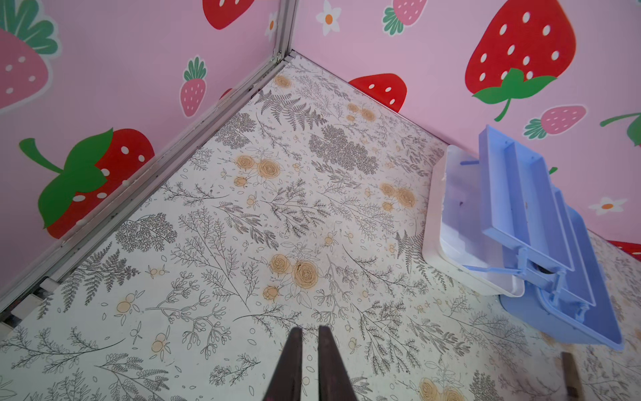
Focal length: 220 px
Looking at the surface at (417, 92) and the surface at (123, 331), the camera sits closer to the surface at (123, 331).
Looking at the surface at (390, 389) and the surface at (569, 240), the camera sits closer to the surface at (390, 389).
Looking at the surface at (292, 85) and the surface at (305, 268), the camera sits closer to the surface at (305, 268).
The camera is separated from the surface at (174, 222) by 12.4 inches.
